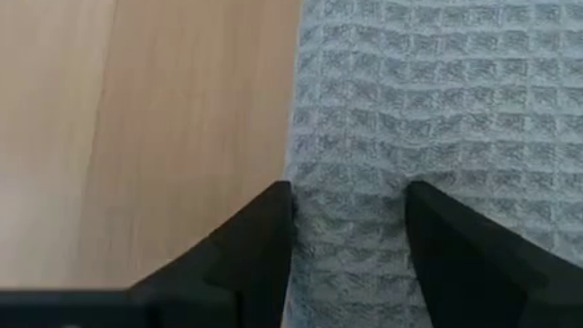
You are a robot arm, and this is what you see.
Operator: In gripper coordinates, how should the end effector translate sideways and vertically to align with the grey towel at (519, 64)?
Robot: Right: 4.2 centimetres, up: 3.5 centimetres.
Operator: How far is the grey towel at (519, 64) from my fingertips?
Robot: About 5.6 centimetres.
